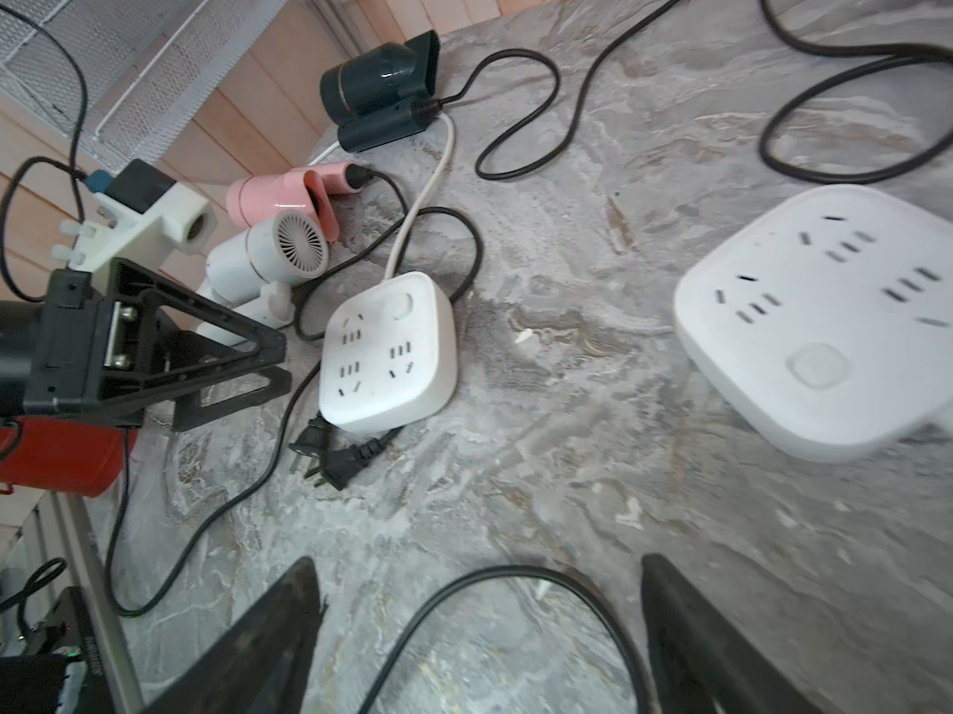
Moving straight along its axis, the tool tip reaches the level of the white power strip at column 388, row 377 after 163 mm.
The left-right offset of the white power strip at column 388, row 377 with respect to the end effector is 63 mm to the left.
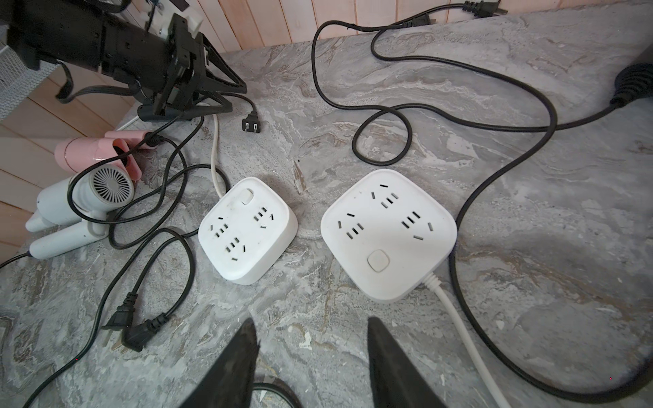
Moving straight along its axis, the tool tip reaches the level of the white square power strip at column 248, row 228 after 148 mm.
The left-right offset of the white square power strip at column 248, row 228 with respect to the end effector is 73 mm to the left.
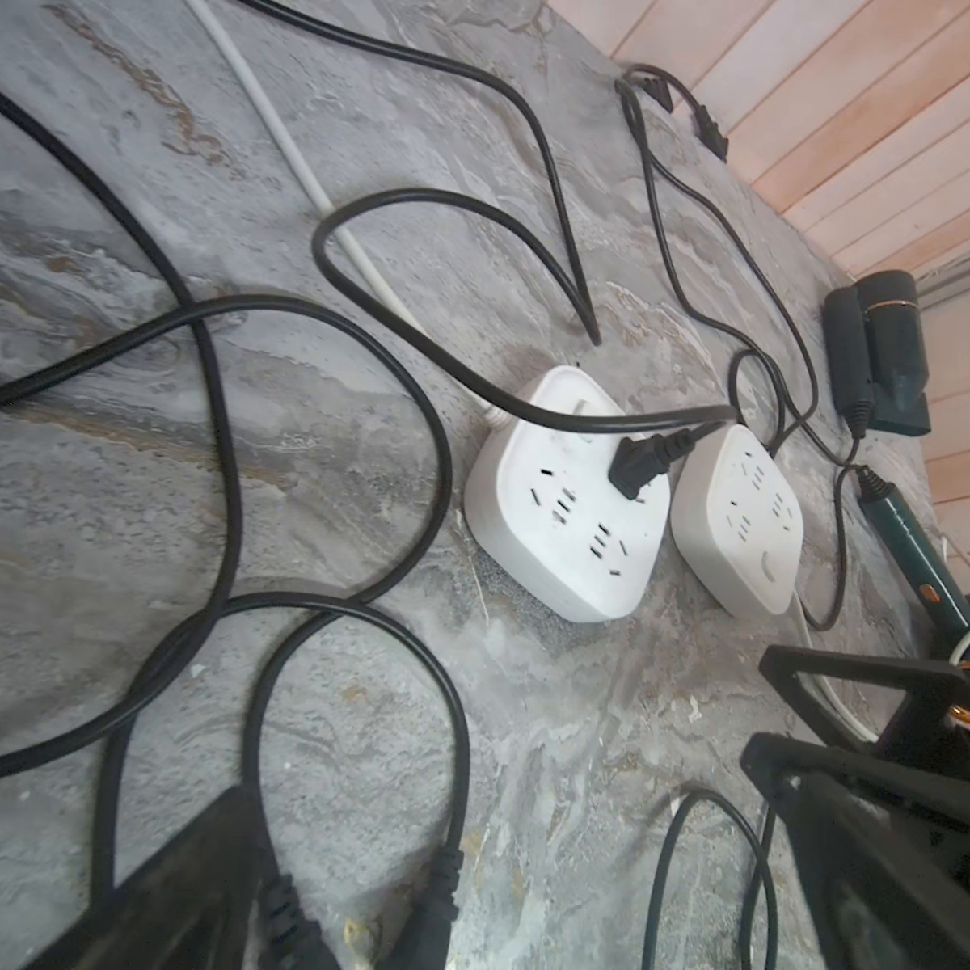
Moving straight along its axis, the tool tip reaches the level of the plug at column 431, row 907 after 43 mm.
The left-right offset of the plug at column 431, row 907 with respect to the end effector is 32 mm to the left.
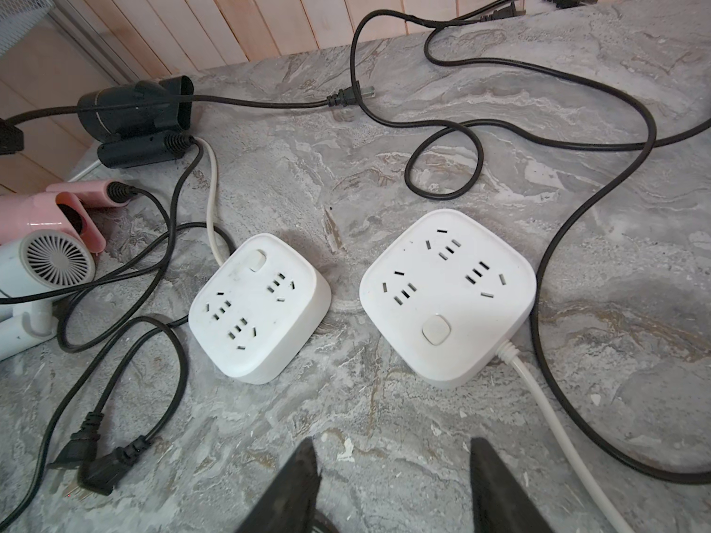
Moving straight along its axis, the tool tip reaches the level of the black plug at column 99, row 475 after 81 mm.
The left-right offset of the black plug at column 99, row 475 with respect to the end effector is 218 mm to the left.
